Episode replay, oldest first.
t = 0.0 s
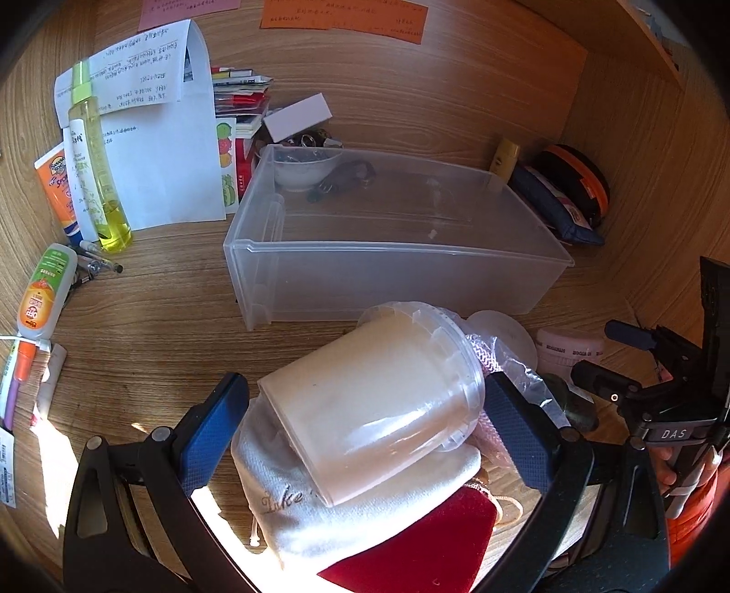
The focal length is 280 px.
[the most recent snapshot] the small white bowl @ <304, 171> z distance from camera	27.5 cm
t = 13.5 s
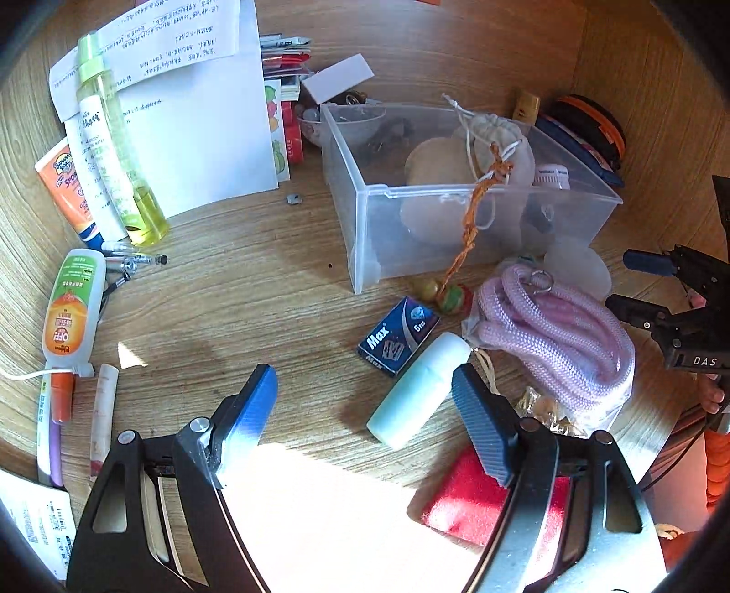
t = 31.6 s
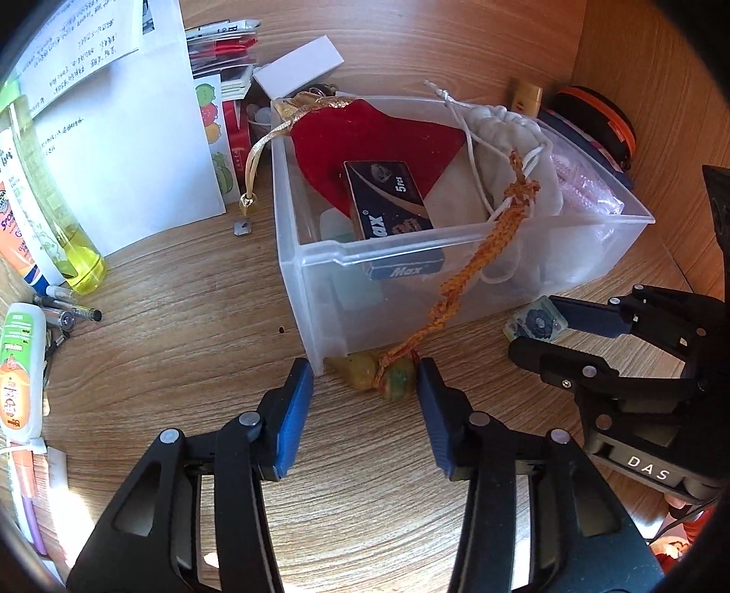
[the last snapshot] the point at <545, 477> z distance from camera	5.2 cm
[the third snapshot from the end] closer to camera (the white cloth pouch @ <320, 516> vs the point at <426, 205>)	The white cloth pouch @ <320, 516>
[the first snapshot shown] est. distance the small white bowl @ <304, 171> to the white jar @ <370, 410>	26.7 cm
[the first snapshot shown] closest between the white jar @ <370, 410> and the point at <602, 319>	The white jar @ <370, 410>
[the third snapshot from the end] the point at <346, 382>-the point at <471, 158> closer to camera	The point at <346, 382>
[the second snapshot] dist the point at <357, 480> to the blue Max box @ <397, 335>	8.3 cm
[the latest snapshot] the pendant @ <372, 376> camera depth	11.7 cm
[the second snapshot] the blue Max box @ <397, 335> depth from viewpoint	15.8 cm
